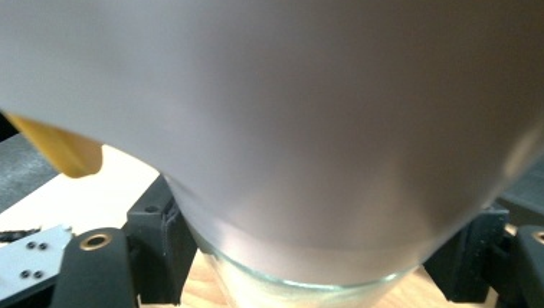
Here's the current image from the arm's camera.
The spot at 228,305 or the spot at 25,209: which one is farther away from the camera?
the spot at 25,209
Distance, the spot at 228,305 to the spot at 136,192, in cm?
19.0 cm
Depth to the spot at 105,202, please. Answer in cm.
38.9 cm
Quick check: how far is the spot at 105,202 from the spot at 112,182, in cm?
3.2 cm
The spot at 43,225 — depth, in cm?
36.5 cm
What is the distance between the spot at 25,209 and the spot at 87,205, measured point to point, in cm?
7.4 cm
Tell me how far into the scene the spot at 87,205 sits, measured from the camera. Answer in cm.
38.5 cm
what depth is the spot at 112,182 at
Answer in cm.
41.1 cm
